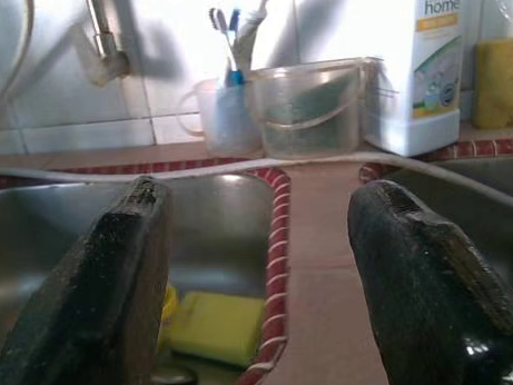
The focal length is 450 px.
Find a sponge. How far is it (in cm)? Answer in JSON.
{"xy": [215, 327], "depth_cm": 45.0}
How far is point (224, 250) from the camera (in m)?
0.52
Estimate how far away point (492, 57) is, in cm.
45.3
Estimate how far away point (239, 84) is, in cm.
47.7
